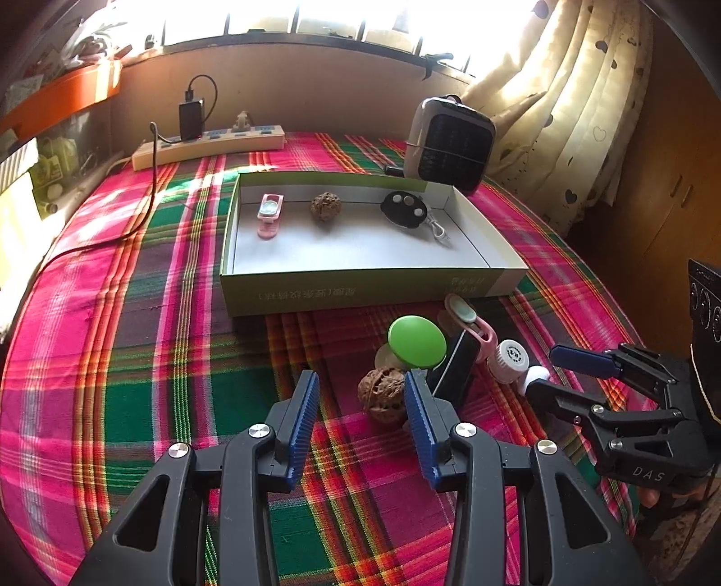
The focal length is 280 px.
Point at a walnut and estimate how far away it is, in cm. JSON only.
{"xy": [326, 205], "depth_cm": 23.3}
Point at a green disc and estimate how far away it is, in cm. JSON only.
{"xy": [417, 344], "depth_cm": 14.4}
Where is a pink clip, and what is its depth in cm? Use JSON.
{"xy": [269, 213], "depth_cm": 20.6}
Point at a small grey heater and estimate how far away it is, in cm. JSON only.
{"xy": [449, 144], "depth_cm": 30.3}
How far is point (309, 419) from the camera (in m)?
0.10
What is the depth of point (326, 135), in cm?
47.4
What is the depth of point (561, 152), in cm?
54.7
